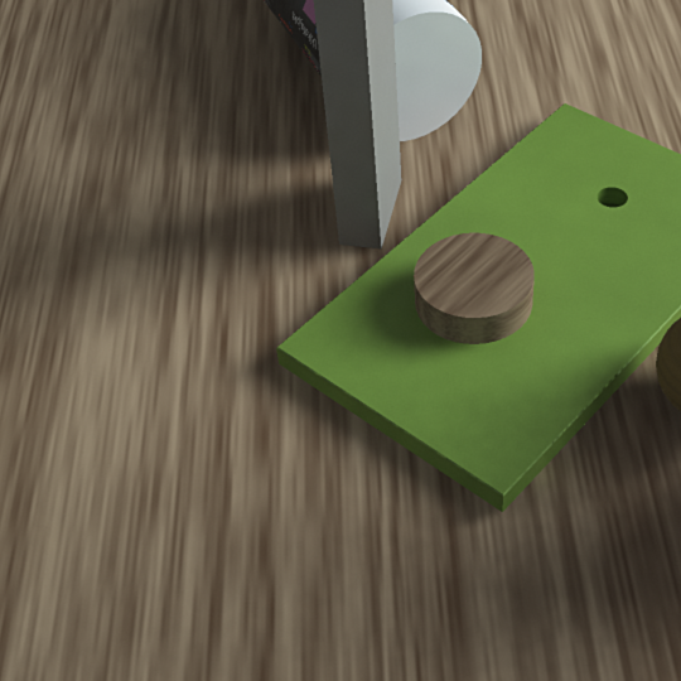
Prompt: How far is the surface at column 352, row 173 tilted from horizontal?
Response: 90°

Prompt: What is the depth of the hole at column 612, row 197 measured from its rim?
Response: 9 millimetres

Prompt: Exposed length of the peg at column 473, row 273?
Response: 14 millimetres

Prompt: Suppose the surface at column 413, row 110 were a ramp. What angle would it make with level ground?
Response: 90°

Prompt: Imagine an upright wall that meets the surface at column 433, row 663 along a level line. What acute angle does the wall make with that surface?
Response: 90°

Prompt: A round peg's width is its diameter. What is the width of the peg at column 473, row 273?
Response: 44 millimetres

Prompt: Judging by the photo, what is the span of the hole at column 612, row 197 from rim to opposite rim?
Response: 12 millimetres

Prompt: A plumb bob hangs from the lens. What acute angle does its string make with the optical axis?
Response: 42°

